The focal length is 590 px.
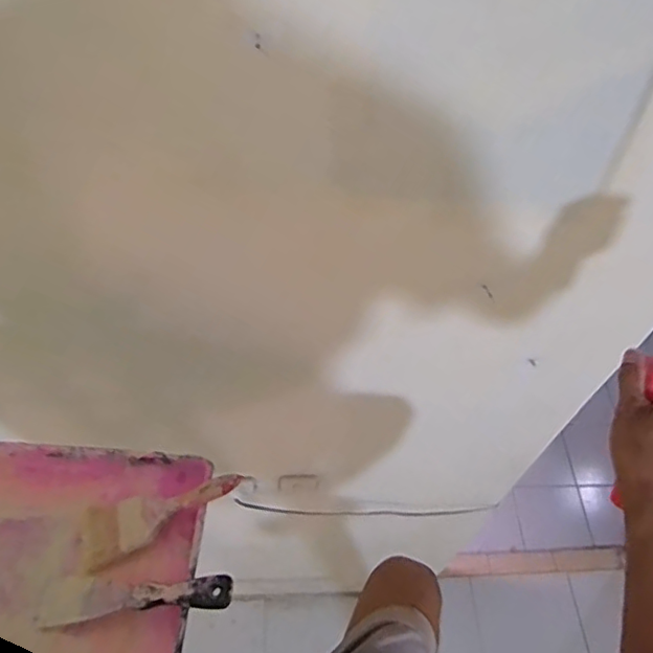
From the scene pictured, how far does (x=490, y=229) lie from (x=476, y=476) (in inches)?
30.37

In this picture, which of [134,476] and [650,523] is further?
[134,476]

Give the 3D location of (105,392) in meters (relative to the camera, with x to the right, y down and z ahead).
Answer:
(-0.370, 0.111, 0.999)

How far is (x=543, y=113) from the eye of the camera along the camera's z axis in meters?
0.592

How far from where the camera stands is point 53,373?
97.6 centimetres

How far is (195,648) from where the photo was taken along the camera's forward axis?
232.3 cm

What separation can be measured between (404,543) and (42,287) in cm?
140.5

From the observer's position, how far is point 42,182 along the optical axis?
2.235 feet

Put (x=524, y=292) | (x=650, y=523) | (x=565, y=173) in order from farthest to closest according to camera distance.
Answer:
(x=524, y=292)
(x=565, y=173)
(x=650, y=523)

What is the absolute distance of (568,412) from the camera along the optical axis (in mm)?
1112

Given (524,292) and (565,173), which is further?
(524,292)

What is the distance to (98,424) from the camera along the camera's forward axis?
1.031 m

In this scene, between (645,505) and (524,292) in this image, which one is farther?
(524,292)

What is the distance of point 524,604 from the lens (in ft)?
7.904

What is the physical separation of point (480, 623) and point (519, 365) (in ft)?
6.272

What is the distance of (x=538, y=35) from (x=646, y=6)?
90mm

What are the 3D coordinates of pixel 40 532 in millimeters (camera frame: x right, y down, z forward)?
(-309, 222, 647)

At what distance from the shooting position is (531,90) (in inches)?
22.46

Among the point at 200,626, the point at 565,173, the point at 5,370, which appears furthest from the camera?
the point at 200,626

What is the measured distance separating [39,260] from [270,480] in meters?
0.752

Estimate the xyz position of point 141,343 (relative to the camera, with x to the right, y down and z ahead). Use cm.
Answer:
(-27.8, 2.6, 89.8)

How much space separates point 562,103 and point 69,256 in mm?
613

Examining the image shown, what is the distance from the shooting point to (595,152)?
623 mm
